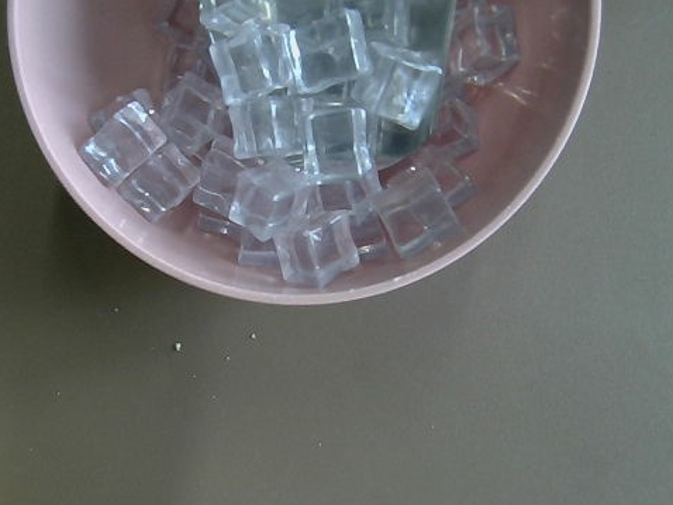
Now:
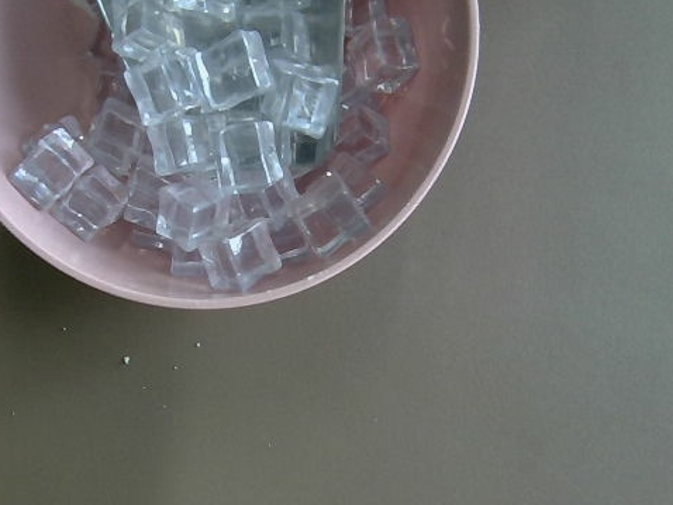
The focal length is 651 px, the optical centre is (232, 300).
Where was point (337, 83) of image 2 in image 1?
[440, 72]
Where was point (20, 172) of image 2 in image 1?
[90, 145]
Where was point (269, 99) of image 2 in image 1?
[361, 84]
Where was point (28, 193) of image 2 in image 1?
[97, 168]
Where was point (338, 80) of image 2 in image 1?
[441, 69]
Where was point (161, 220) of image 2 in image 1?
[235, 205]
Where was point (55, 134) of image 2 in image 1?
[130, 107]
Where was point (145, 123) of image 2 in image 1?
[228, 102]
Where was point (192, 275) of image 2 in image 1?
[260, 265]
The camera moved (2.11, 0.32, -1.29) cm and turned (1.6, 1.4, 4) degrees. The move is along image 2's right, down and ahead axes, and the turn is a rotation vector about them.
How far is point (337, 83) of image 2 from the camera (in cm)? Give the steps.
In image 1: (440, 72)
Lens distortion: small
Corrected for the turn = (440, 72) rotated by (-1.6, -1.4, -4) degrees = (405, 81)
Disparity in x = 405 - 337 = 68 px
Pixels from centre = 405 - 232 = 173 px
Depth = (focal length * move right - pixels from centre * move ahead) / disparity = (651 * 2.11 - 173 * (-1.29)) / 68 = (1373.61 - (-223.17)) / 68 = 1596.78 / 68 = 23.5 cm
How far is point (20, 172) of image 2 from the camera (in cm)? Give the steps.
In image 1: (90, 145)
Lens distortion: small
Corrected for the turn = (90, 145) rotated by (-1.6, -1.4, -4) degrees = (64, 174)
Disparity in x = 64 - 20 = 44 px
Pixels from centre = 64 - 232 = -168 px
Depth = (focal length * move right - pixels from centre * move ahead) / disparity = (651 * 2.11 - (-168) * (-1.29)) / 44 = (1373.61 - 216.72) / 44 = 1156.89 / 44 = 26.3 cm
